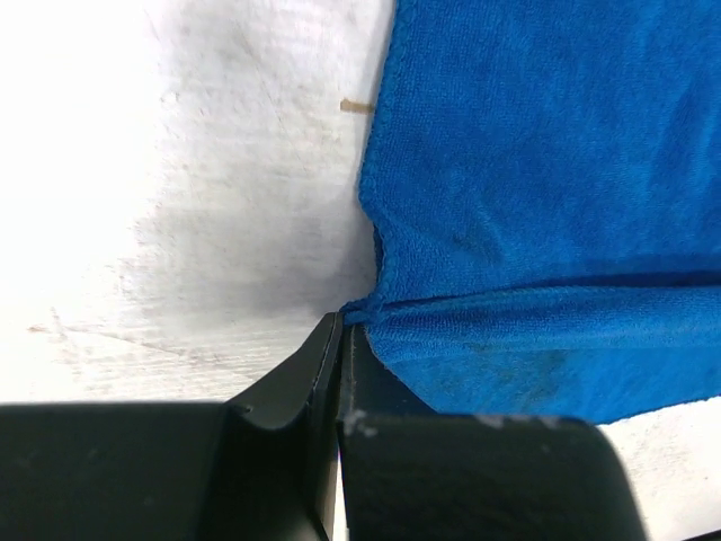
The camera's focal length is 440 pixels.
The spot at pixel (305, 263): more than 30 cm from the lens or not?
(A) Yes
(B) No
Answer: B
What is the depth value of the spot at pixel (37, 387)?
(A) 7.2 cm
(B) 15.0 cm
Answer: B
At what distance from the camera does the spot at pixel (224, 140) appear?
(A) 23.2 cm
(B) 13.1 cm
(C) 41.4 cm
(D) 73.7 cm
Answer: B
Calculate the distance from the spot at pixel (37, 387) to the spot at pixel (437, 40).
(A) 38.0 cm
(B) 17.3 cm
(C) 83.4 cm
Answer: B
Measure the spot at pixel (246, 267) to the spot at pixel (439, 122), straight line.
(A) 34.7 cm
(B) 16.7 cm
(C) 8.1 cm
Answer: C
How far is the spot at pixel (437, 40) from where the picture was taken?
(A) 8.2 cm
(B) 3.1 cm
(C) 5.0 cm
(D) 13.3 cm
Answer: D
